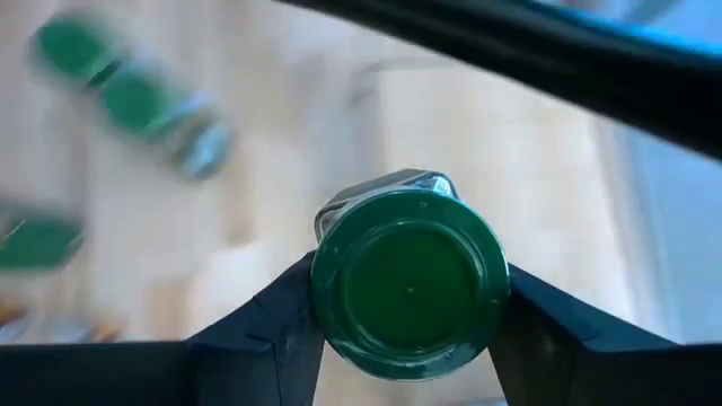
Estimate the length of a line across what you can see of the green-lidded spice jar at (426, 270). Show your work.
Real size ≈ 4.2 cm
Edges: (315, 308), (499, 246)
Apparent size = √((499 - 315)² + (308 - 246)²) = 194 px
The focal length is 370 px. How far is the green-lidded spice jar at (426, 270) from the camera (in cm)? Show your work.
Distance = focal length × real size / apparent size = 370 × 4.2 / 194 = 8.0 cm
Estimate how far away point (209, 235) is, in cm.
30.4
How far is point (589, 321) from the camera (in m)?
0.064
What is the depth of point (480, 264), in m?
0.079
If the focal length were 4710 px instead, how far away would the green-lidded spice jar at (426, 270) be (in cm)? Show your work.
Distance = focal length × real size / apparent size = 4710 × 4.2 / 194 = 102.0 cm
